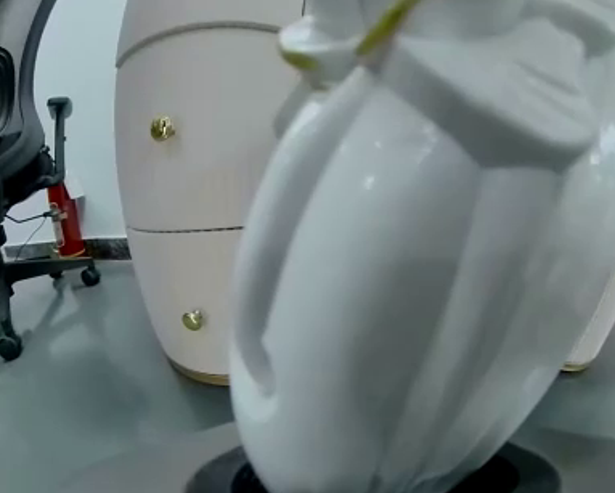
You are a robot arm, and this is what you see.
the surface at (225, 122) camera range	0.240m
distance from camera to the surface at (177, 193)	0.270m
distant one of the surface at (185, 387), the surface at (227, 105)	the surface at (185, 387)
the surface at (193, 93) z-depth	0.237m
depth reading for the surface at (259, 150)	0.241m
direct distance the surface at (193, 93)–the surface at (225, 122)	0.051m
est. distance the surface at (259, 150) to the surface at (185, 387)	0.372m
